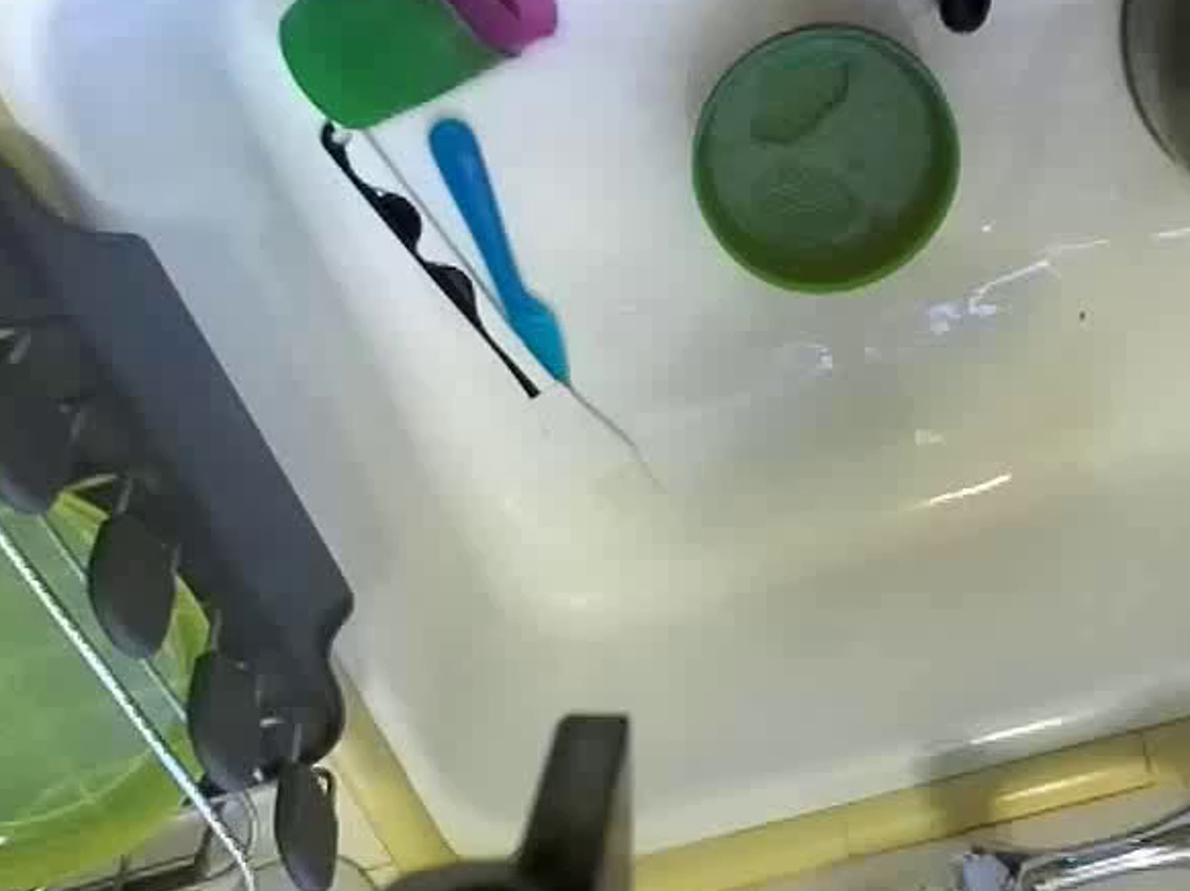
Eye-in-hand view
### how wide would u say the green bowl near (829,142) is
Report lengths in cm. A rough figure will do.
12 cm.

